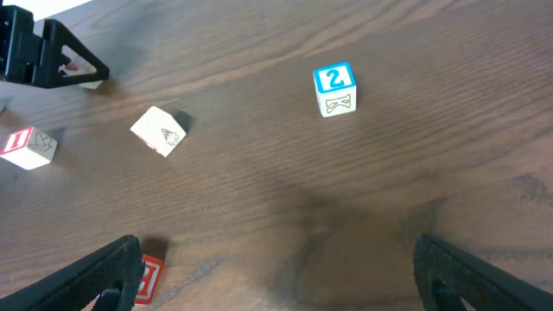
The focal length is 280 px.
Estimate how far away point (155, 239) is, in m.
0.218
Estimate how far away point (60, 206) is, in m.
0.259
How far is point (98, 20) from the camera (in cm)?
45.2
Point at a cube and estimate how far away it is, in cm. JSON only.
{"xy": [334, 80], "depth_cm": 22.2}
